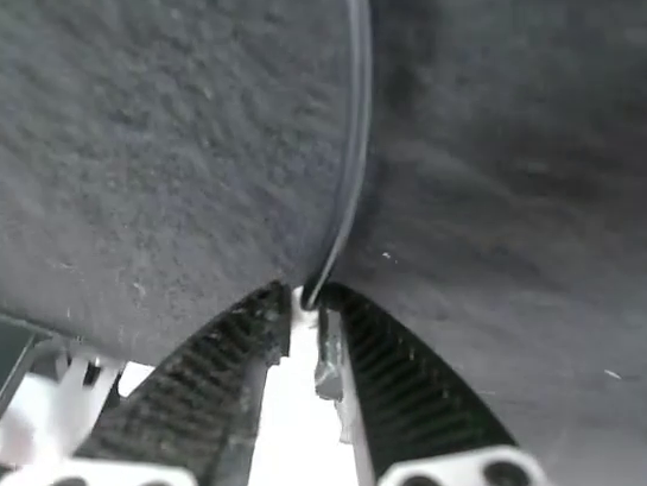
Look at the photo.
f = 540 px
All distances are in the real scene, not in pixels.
1. Report the point-to-point distance between the point at (619, 51) and the point at (375, 151). Round it.
0.04 m
2. is the camera less than 0.2 m away from the point at (194, 389)
Reply YES or NO.
YES
3. Work out whether the point at (375, 151) or the point at (619, 51) is the more distant one.
The point at (375, 151)
